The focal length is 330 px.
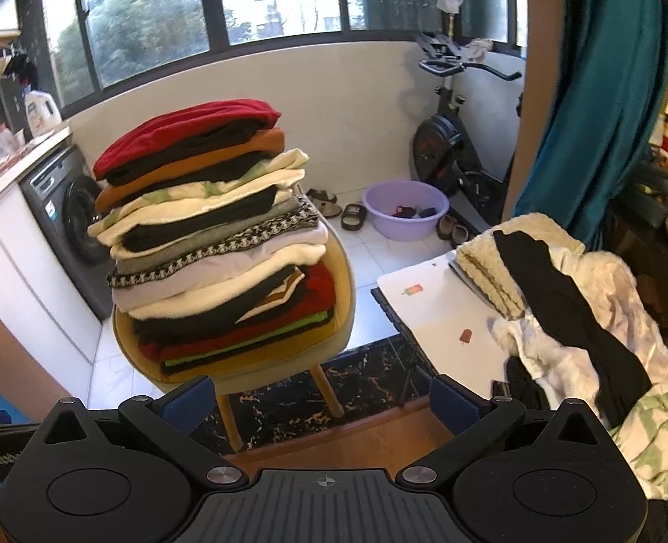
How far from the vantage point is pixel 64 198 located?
1.16 meters

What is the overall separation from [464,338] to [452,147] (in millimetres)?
1208

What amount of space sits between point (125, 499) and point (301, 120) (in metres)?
1.93

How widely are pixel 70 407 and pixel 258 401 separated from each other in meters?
1.07

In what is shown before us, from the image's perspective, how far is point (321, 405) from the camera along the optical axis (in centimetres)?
102.7

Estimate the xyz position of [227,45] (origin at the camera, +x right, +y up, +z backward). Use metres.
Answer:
(-0.549, 1.244, -1.466)

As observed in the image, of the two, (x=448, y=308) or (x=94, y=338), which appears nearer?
(x=448, y=308)

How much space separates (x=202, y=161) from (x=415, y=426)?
0.92m

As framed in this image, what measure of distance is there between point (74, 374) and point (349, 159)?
6.036 feet

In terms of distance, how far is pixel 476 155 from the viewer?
4.708 feet

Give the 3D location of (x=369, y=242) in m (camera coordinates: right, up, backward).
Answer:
(0.180, 0.147, -1.700)

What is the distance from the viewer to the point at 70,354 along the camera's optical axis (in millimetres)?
1038

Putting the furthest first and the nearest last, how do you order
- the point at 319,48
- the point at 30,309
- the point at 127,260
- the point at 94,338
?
the point at 319,48 > the point at 94,338 > the point at 30,309 > the point at 127,260

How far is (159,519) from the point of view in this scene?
3.8 centimetres

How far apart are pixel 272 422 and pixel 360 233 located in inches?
42.26

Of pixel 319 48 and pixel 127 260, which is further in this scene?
pixel 319 48

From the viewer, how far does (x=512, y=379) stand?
0.53 metres

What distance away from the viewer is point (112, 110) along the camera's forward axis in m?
1.36

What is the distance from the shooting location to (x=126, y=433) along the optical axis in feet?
0.24

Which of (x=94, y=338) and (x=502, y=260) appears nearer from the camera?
(x=502, y=260)

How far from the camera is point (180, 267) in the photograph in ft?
1.98

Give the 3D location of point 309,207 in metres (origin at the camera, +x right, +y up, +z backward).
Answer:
(-0.050, 0.134, -0.694)

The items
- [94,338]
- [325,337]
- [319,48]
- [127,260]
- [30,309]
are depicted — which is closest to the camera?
[127,260]
